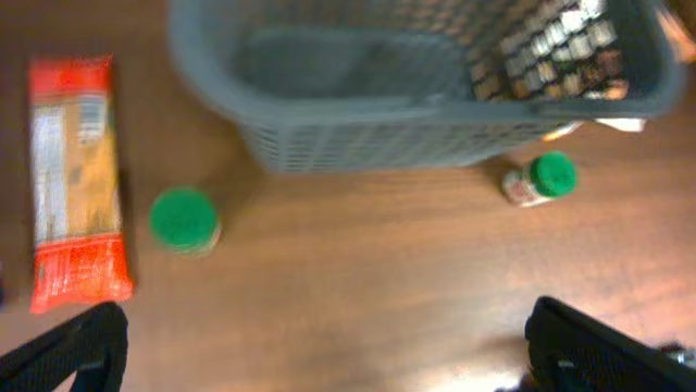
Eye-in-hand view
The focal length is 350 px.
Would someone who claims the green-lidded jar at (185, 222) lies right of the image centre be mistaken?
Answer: Yes.
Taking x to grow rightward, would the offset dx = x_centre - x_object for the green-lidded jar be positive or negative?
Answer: Positive.
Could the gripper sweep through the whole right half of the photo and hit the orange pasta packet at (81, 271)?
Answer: No.
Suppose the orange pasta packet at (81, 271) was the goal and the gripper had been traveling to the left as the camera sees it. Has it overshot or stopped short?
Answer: Stopped short.
